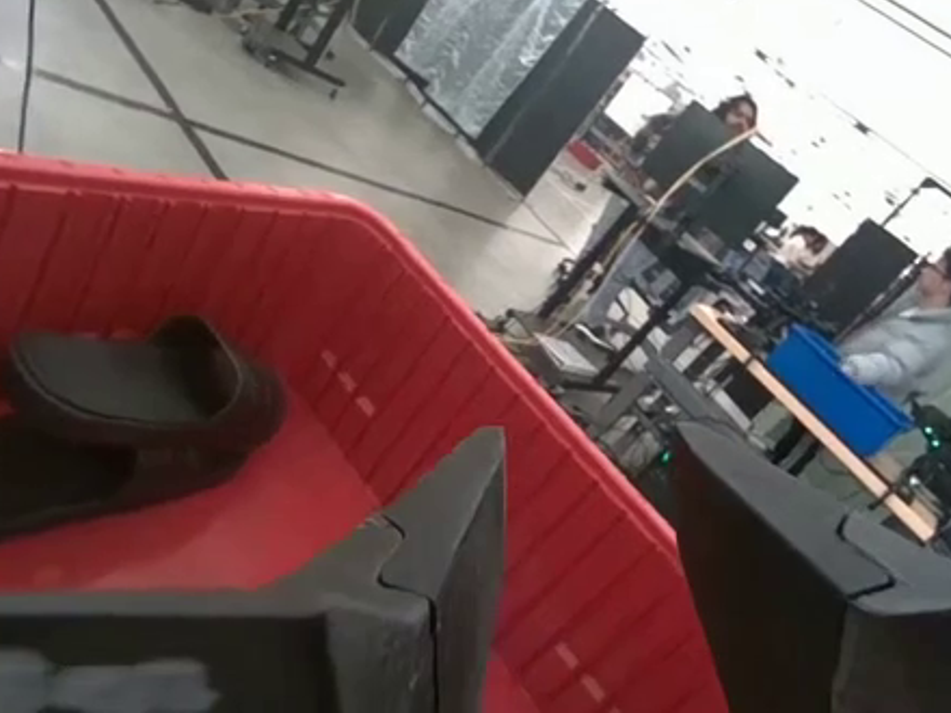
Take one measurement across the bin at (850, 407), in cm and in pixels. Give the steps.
True size ≈ 52.3 cm
Opposite edges: (782, 340), (887, 440)
Apparent size = √((887 − 782)² + (440 − 340)²) = 145 px
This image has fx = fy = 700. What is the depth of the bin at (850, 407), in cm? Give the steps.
Depth = focal length × true size / apparent size = 700 × 52.3 / 145 = 252.5 cm
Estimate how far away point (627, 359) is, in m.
3.530
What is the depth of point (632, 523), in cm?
56.1
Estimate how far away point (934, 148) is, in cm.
354.3
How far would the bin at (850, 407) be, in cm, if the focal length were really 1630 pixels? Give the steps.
Depth = focal length × true size / apparent size = 1630 × 52.3 / 145 = 587.9 cm
